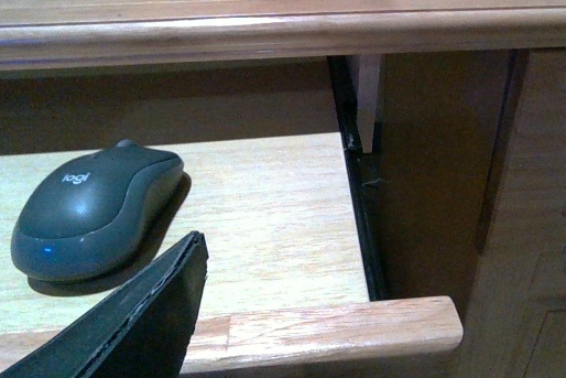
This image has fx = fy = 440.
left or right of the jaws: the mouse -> Left
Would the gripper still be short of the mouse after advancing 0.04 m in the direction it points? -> Yep
